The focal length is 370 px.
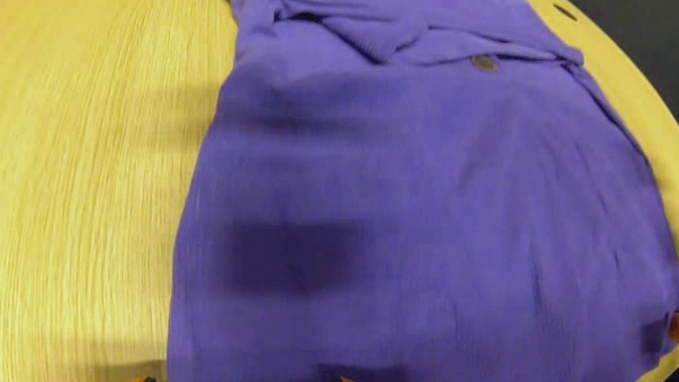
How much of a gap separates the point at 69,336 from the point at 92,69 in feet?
0.700

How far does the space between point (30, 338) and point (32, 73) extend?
0.769 feet

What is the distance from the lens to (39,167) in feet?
0.539

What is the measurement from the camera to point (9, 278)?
0.130 m

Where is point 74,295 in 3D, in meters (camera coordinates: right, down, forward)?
(-0.130, 0.057, 0.137)

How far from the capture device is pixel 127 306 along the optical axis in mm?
142

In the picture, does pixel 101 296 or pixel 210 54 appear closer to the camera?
pixel 101 296

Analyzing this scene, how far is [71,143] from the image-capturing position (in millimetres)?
177

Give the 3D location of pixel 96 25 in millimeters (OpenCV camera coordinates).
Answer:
(-196, -181, 240)

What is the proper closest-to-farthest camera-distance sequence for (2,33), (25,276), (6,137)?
(25,276), (6,137), (2,33)

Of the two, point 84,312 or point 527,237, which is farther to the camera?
point 527,237

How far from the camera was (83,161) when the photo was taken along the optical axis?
173 mm

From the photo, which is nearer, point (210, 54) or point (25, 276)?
point (25, 276)

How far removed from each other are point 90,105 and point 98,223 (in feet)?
0.331

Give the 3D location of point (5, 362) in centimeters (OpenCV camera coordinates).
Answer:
(-17.1, 9.9, 10.7)

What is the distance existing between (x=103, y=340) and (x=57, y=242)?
67 millimetres

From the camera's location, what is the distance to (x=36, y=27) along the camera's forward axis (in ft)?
0.761

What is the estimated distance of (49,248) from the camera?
0.472 ft

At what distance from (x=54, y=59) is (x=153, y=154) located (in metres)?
0.161

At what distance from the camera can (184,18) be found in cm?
25.4

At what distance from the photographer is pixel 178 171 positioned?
0.597ft

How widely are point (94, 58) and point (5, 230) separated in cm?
16.5

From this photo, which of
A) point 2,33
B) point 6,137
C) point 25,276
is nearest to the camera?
point 25,276
